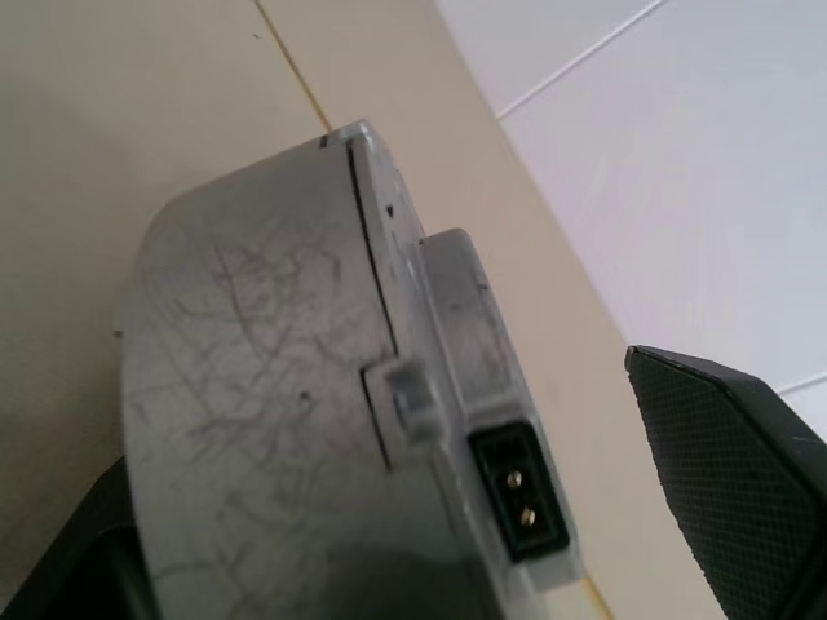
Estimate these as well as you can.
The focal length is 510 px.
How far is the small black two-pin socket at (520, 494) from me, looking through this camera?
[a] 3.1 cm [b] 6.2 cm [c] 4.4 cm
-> b
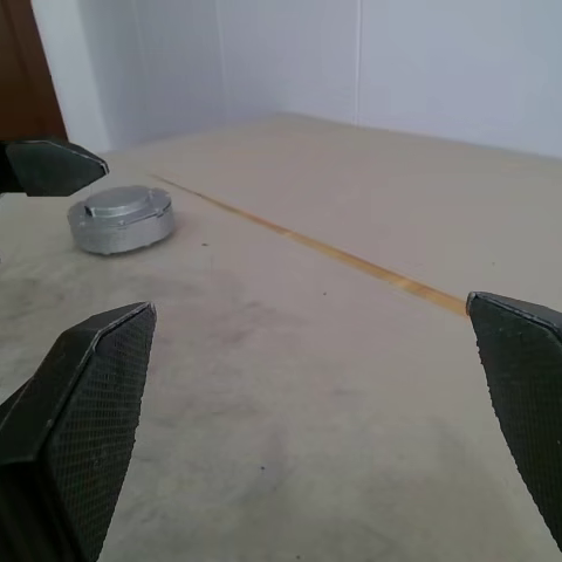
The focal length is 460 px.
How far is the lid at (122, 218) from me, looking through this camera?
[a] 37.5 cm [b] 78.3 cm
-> a
